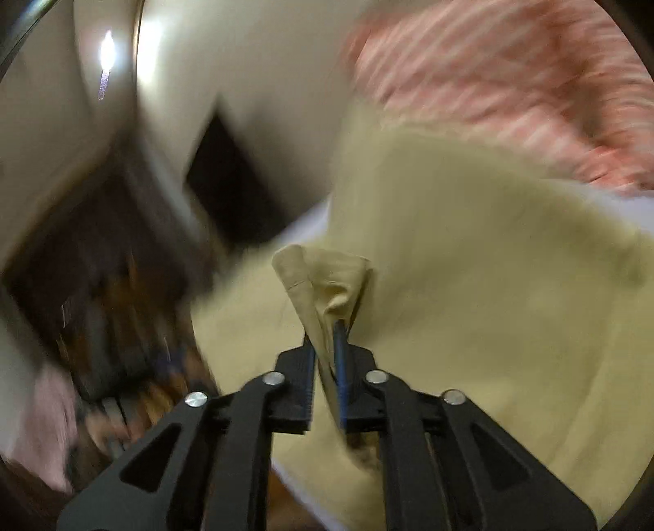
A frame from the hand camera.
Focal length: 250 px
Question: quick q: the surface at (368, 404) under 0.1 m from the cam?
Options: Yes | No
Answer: Yes

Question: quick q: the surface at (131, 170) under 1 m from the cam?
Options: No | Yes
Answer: No

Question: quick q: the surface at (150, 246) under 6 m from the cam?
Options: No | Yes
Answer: Yes

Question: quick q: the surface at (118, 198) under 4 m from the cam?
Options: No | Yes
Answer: Yes

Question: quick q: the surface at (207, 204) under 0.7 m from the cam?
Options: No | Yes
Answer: No

